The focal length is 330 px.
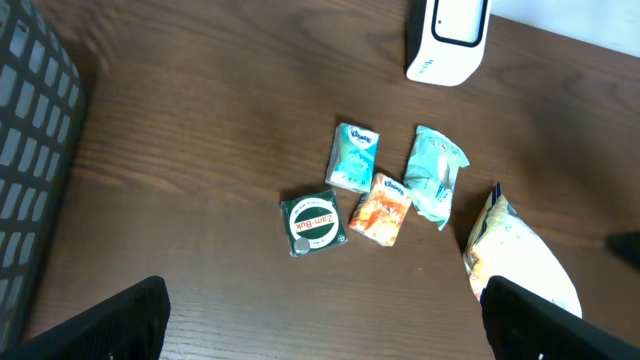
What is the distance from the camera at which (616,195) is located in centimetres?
49.9

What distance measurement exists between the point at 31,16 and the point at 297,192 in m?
0.274

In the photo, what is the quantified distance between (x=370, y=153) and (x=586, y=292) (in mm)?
374

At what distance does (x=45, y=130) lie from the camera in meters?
0.278

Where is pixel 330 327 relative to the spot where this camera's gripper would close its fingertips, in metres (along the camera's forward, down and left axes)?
(0.273, 0.133, -0.009)

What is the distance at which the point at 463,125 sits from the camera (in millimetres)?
461

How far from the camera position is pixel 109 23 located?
1.242 feet

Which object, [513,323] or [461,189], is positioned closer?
[513,323]

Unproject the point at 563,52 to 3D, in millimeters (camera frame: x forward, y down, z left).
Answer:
(534, -214, -400)

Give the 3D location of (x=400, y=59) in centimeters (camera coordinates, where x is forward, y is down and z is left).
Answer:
(45.9, -17.2, -11.0)

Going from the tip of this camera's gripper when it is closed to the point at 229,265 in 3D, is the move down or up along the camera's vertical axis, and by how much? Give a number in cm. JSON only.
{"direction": "down", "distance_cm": 6.0}

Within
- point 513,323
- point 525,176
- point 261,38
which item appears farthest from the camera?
point 525,176

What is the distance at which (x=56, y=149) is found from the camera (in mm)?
305

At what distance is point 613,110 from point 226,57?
618mm

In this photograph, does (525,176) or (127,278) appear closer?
(127,278)

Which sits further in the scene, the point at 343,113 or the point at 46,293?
the point at 343,113

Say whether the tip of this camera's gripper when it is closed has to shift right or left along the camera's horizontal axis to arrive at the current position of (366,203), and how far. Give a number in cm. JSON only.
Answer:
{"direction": "right", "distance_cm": 5.1}

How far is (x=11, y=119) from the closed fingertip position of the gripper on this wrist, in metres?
0.272

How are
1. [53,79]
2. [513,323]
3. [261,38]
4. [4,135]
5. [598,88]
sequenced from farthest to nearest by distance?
[598,88], [261,38], [53,79], [4,135], [513,323]

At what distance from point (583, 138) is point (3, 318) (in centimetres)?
74.2

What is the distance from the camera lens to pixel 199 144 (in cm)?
37.5

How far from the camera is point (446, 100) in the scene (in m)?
0.463

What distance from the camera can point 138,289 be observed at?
8.6 centimetres

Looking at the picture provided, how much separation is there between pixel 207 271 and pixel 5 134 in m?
0.206

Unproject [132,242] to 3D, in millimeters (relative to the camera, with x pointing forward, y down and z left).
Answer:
(341, 65, 201)

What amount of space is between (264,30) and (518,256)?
1.362 feet

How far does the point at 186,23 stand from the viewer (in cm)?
39.9
